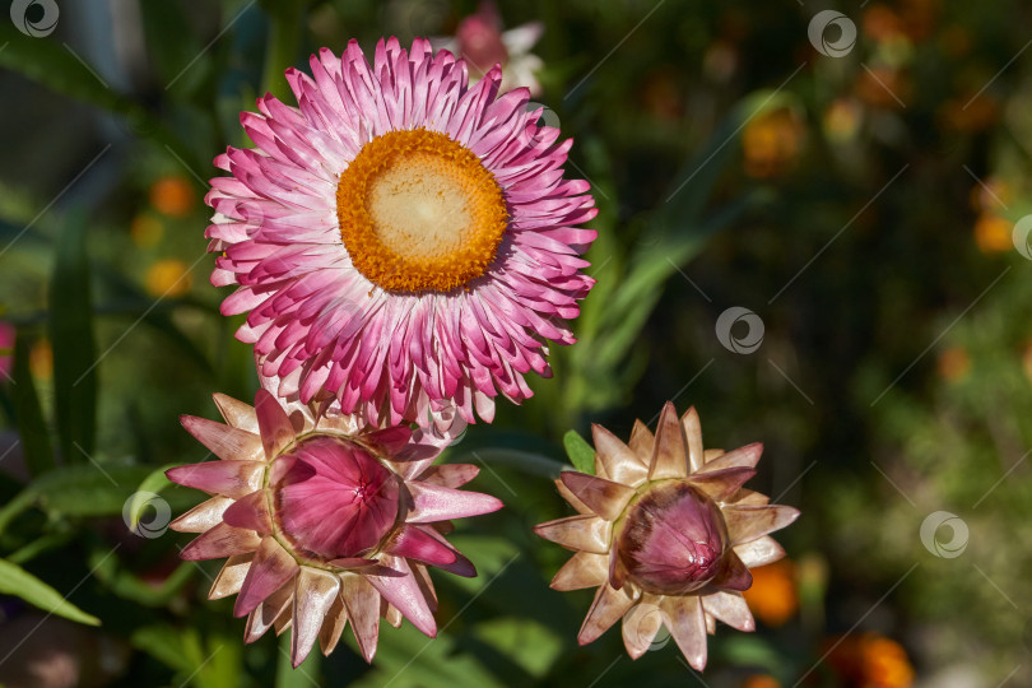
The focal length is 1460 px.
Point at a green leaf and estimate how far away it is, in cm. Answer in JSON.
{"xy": [74, 342], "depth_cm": 22.8}
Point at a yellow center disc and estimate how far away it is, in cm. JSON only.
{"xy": [419, 212], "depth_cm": 19.7}
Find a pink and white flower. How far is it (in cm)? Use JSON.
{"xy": [401, 237], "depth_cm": 19.4}
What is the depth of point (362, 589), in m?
0.183
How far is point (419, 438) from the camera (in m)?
0.187
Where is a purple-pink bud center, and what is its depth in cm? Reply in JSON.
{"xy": [334, 498], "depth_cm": 17.9}
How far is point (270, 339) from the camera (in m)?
0.184
